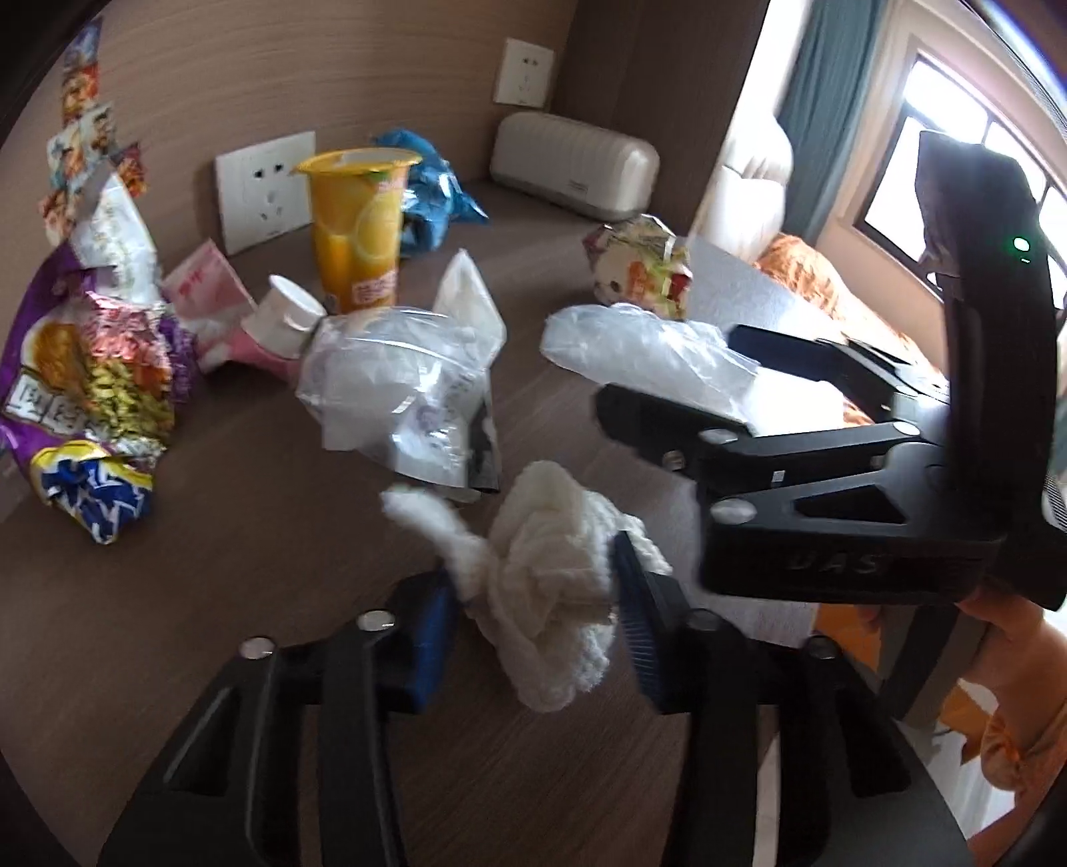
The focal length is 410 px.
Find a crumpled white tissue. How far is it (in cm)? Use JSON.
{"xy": [554, 594], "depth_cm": 9.6}
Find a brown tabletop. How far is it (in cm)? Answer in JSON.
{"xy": [201, 601], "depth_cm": 9.4}
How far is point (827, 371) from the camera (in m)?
0.144
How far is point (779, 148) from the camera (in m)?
0.910
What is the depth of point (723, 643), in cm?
6.7
